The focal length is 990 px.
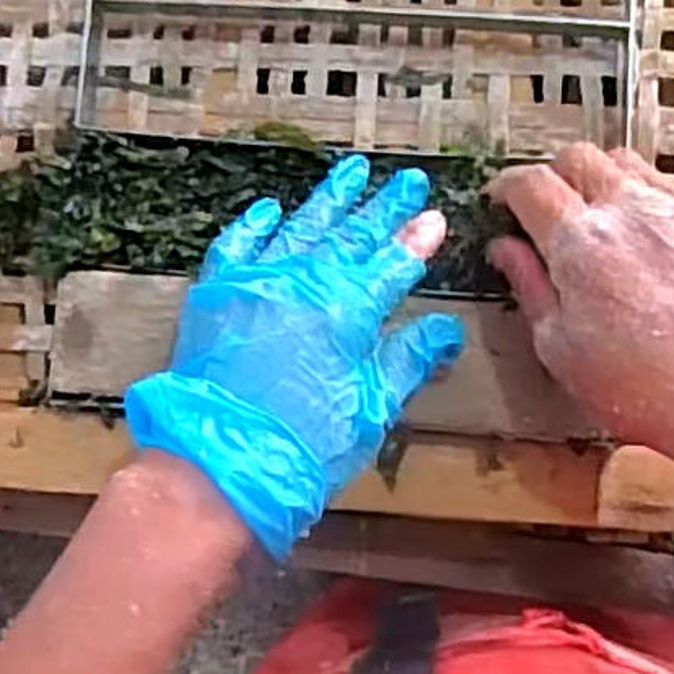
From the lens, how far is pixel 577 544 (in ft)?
1.560

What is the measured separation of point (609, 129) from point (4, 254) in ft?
0.921

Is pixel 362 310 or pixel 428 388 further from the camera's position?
pixel 428 388

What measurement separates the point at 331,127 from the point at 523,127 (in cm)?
8.7

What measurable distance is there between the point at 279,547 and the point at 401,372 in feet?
0.255

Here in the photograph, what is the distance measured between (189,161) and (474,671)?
241mm

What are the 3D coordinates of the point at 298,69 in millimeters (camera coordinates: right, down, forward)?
(-18, -124, 454)

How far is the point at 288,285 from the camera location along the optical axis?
0.367m

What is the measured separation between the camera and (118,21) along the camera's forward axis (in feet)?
1.516

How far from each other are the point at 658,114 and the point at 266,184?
17.8 centimetres

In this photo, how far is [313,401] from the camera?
0.351m

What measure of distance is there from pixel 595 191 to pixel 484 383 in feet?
0.305

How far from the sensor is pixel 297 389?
0.352 m

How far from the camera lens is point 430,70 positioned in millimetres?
445

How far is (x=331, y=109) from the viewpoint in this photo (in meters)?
0.450

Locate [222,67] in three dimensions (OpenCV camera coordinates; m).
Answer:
(-0.053, -0.126, 0.458)

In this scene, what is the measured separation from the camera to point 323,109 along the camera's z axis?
1.480 ft

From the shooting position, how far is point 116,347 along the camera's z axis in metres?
0.431

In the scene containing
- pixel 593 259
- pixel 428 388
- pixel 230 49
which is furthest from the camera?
pixel 230 49

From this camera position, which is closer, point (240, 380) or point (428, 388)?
point (240, 380)

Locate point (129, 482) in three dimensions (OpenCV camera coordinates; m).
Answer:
(-0.070, 0.049, 0.348)

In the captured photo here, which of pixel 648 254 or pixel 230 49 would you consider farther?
pixel 230 49

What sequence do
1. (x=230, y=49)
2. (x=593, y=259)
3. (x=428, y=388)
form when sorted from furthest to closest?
(x=230, y=49) → (x=428, y=388) → (x=593, y=259)
